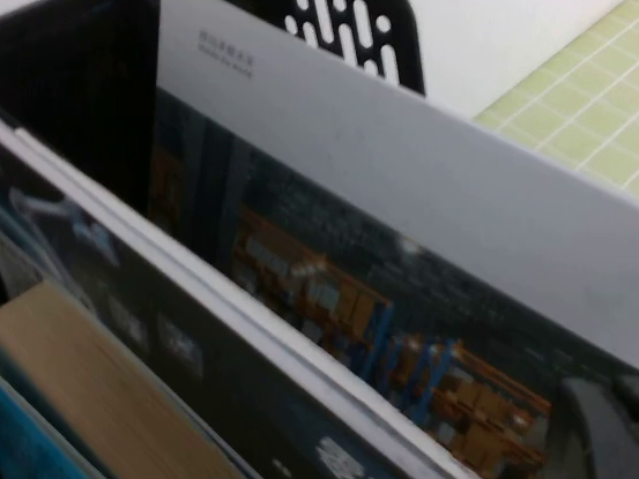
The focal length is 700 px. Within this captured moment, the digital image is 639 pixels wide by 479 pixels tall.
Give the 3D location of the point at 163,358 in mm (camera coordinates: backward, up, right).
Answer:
(-202, -34, -45)

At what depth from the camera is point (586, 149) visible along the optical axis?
68.9cm

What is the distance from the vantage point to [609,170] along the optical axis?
2.197ft

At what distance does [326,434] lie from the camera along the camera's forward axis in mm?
154

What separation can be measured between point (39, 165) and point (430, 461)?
0.444ft

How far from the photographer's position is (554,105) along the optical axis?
0.74 metres

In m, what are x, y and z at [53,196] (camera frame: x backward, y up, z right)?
(-0.202, 0.012, -0.075)

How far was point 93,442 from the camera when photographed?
0.20m

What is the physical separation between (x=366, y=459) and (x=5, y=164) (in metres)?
0.14

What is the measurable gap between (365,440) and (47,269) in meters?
0.14

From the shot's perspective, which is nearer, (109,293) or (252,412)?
(252,412)

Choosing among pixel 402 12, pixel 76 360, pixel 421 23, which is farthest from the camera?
pixel 421 23

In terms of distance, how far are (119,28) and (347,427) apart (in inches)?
10.73

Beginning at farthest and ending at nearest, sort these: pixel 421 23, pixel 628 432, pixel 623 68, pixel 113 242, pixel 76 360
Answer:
pixel 623 68 > pixel 421 23 > pixel 76 360 > pixel 113 242 > pixel 628 432

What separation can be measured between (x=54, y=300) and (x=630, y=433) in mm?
191

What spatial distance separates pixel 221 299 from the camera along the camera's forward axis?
17.0 centimetres

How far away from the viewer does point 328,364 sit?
15.7 centimetres

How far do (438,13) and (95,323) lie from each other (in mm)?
419

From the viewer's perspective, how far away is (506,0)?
0.64m

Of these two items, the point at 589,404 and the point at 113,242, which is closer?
the point at 589,404

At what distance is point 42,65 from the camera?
33.5 cm

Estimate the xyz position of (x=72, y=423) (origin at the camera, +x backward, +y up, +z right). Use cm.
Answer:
(-20.4, -5.3, -7.1)

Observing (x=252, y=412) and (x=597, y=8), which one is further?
(x=597, y=8)
